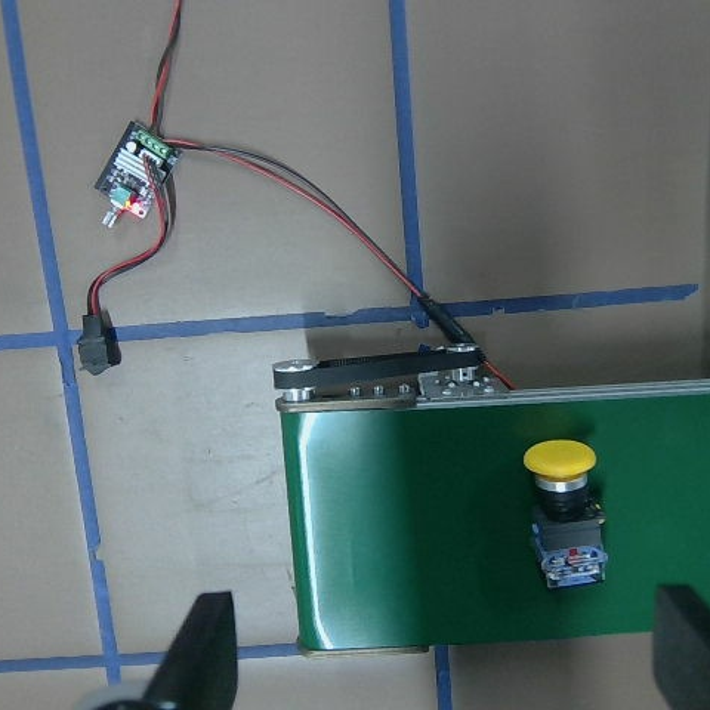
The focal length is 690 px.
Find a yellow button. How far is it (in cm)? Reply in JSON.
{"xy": [556, 459], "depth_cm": 38.7}
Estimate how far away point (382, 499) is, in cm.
40.1
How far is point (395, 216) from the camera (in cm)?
44.5
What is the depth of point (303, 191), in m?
0.442
